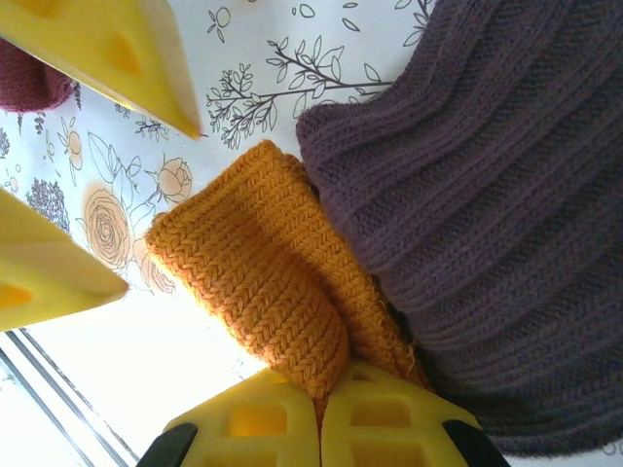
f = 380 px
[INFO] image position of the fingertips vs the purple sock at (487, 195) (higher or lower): lower
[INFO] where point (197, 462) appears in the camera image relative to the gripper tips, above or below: below
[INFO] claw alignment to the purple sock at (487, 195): 1.1 inches right, then 2.0 inches up
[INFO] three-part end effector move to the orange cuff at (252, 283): 0.5 inches left, then 1.2 inches up, then 0.2 inches back
